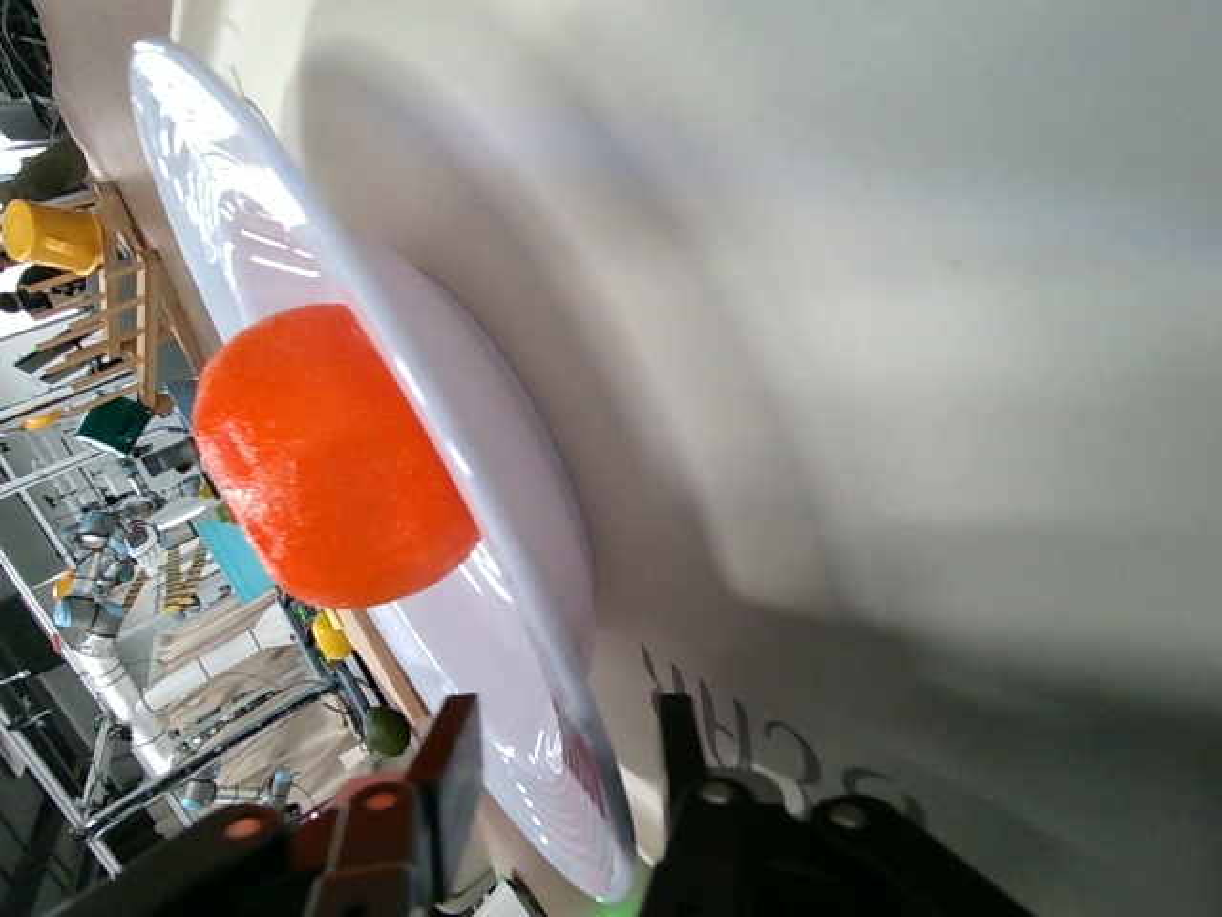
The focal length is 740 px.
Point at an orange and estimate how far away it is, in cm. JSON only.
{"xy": [319, 457], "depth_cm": 15.2}
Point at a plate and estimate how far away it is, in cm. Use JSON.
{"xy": [503, 631], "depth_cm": 23.4}
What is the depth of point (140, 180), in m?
0.631
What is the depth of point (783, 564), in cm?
11.6
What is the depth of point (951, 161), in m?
0.065
